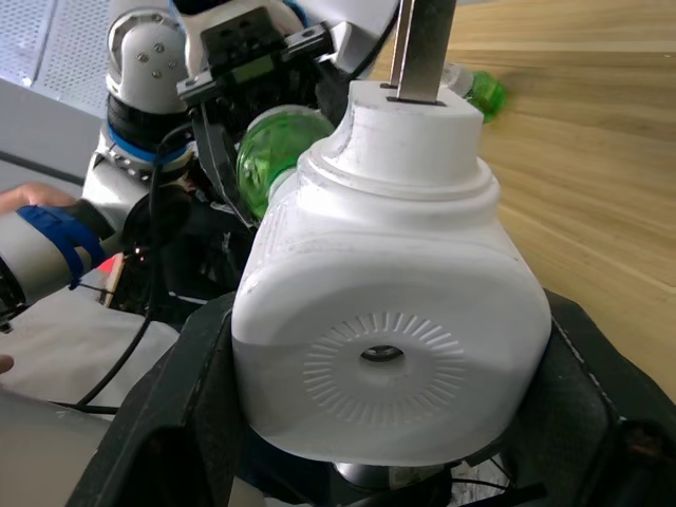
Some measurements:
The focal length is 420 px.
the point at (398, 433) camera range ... 85 millimeters
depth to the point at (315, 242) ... 63 millimeters
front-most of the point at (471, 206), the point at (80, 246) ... the point at (471, 206)
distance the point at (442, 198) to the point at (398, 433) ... 51 millimeters
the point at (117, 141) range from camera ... 286 millimeters
